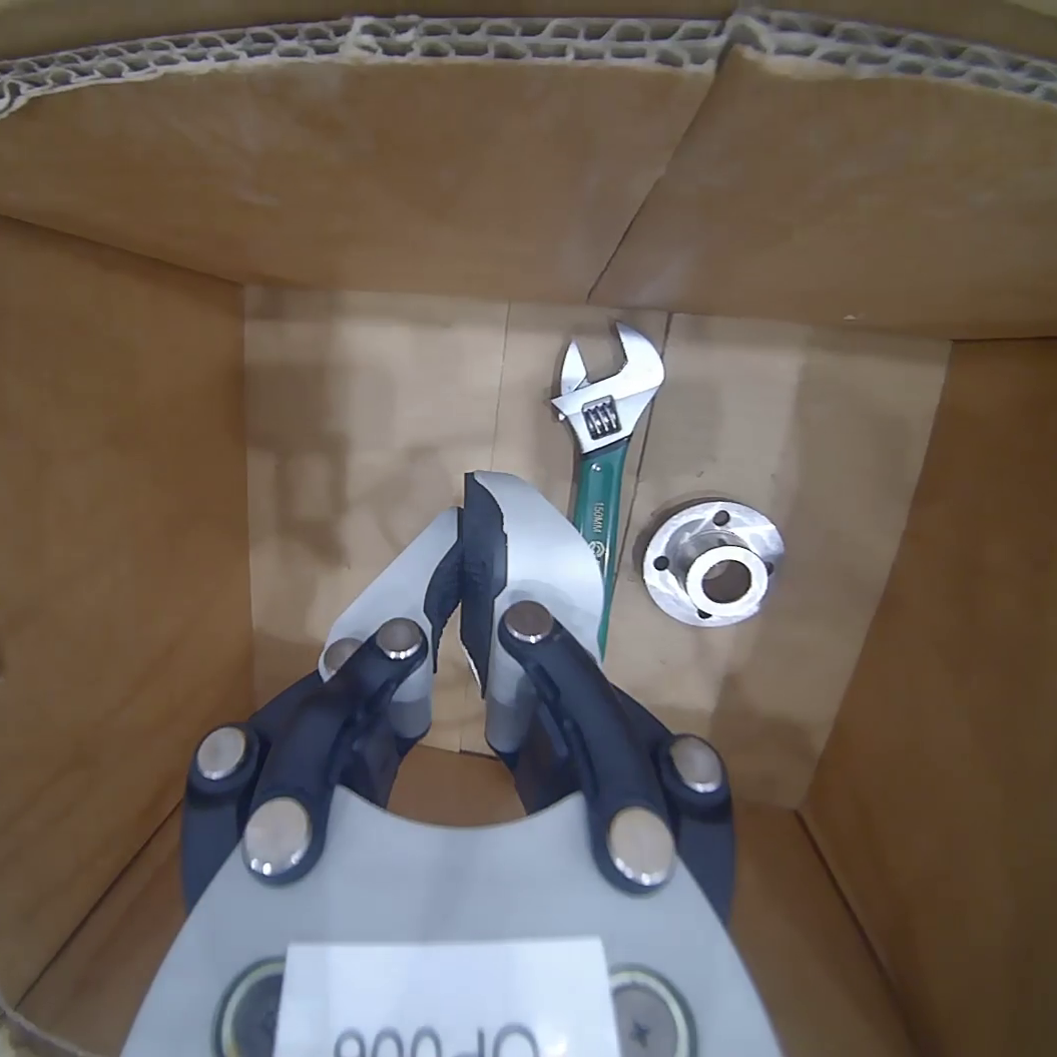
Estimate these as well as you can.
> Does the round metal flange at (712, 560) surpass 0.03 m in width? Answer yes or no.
yes
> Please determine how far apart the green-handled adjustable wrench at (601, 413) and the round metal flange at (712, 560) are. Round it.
~0.07 m
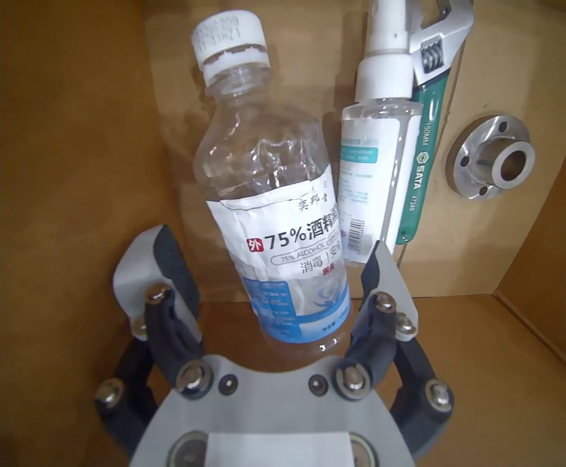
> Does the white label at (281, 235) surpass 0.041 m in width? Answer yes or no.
yes
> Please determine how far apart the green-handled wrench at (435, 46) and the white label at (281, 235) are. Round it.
~0.13 m
